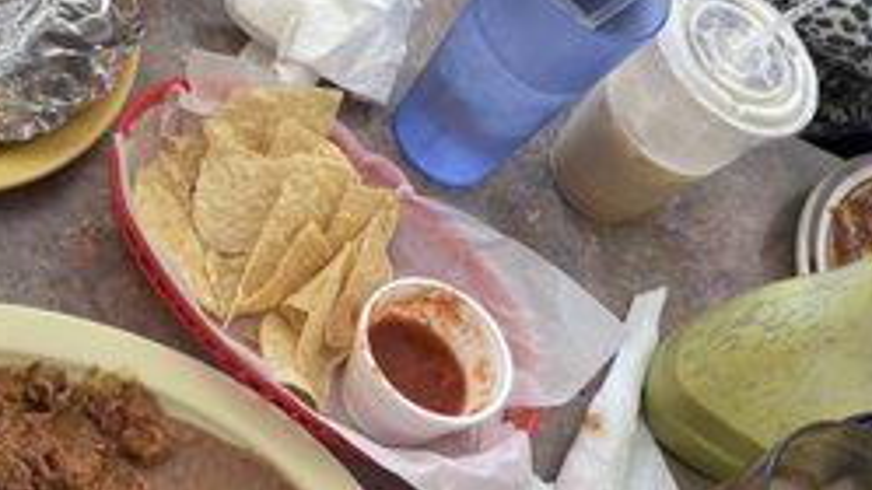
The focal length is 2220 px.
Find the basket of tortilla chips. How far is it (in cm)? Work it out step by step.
Pixel: (320, 257)
Endpoints: (127, 117), (534, 418)
Span in pixels = √((534 − 127)² + (418 − 117)²) = 506 px
Real span ≈ 18.7 cm
Depth = focal length × real span ÷ span in pixels = 2220 × 18.7 ÷ 506 = 82.0 cm
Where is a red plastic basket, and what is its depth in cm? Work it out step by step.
Pixel: (190, 306)
Endpoints: (110, 148), (348, 449)
Span in pixels = √((348 − 110)² + (449 − 148)²) = 384 px
Real span ≈ 13.8 cm
Depth = focal length × real span ÷ span in pixels = 2220 × 13.8 ÷ 384 = 79.8 cm
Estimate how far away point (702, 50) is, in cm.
89.0
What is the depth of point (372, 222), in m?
0.827
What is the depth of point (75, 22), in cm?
83.9
